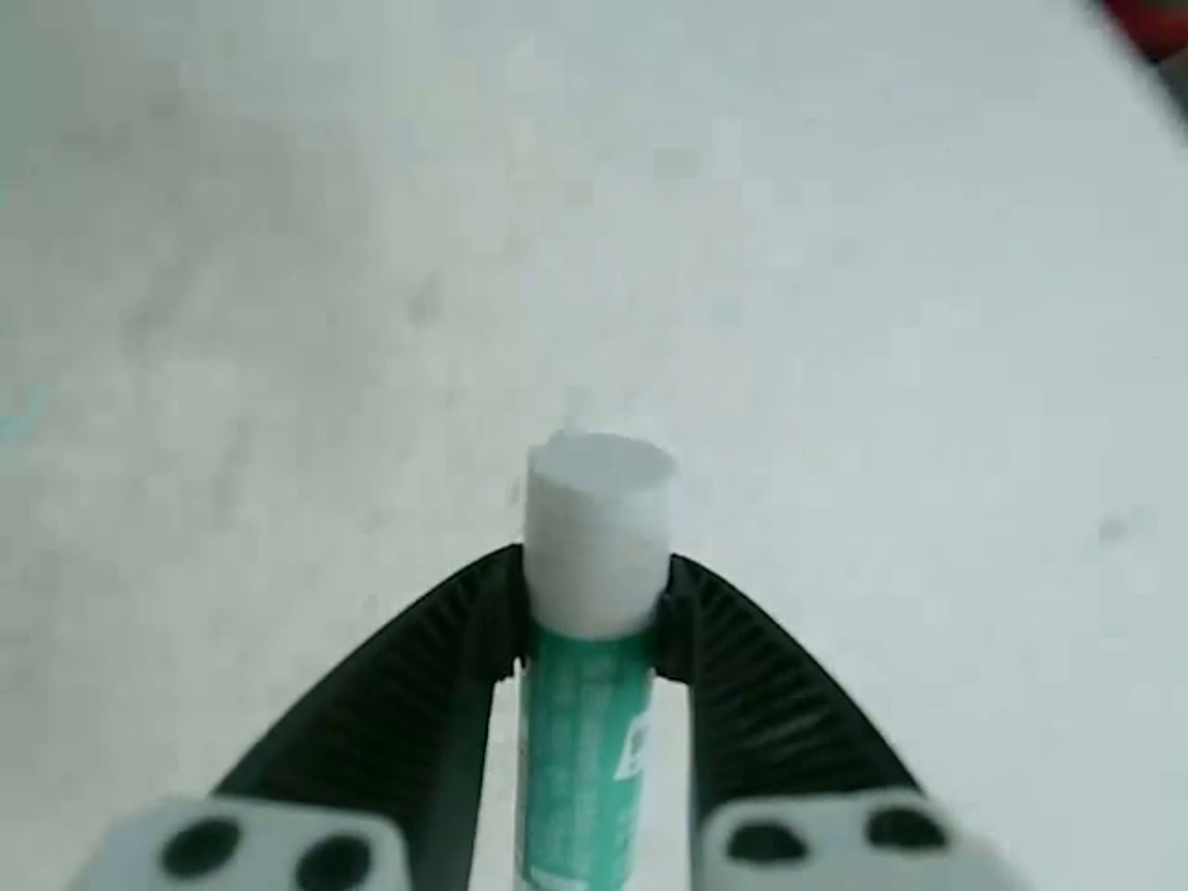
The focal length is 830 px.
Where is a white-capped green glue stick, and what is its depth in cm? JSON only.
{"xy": [596, 524], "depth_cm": 11.4}
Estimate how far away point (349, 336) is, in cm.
23.6
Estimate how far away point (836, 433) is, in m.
0.290
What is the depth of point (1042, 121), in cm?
29.8
